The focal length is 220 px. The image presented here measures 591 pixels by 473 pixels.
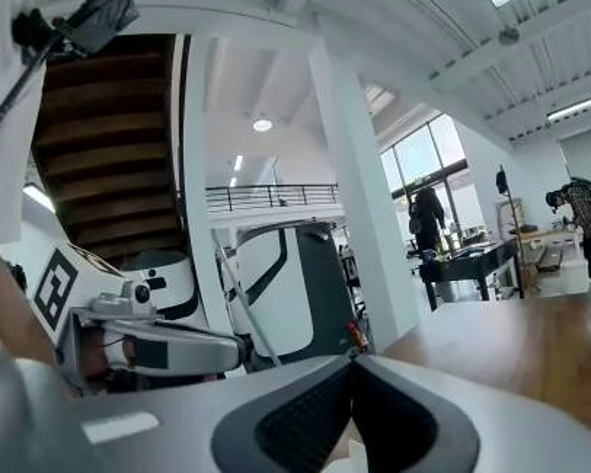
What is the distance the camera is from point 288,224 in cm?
144.8

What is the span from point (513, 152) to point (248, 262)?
5.834 m

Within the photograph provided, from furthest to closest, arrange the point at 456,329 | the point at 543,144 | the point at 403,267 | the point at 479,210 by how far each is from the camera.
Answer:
the point at 479,210, the point at 543,144, the point at 403,267, the point at 456,329

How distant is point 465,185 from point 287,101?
5441 mm

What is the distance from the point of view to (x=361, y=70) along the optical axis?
1644 millimetres

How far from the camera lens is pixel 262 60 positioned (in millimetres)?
3860

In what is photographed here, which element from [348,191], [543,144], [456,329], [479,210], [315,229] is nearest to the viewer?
[456,329]

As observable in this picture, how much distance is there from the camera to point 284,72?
4242 millimetres

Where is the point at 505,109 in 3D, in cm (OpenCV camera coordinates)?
(332.4, -225.0, 230.9)

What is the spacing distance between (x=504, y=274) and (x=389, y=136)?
6.350m

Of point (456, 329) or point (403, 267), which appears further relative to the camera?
point (403, 267)

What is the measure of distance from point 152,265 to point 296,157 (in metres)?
6.549

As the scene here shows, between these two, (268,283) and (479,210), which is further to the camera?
(479,210)

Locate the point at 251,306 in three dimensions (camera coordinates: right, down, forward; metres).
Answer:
(-0.283, 0.425, 1.345)

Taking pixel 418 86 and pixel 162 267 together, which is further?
pixel 418 86

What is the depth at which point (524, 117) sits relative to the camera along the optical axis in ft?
7.376

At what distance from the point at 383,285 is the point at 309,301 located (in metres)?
0.497

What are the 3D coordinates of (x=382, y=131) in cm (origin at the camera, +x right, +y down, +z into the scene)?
(272.9, -356.4, 655.8)

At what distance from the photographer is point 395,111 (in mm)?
5814

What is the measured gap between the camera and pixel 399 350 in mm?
540

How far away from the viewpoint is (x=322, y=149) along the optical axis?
7686 mm

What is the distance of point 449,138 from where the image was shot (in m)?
5.165

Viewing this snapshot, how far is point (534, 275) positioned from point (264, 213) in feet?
21.754
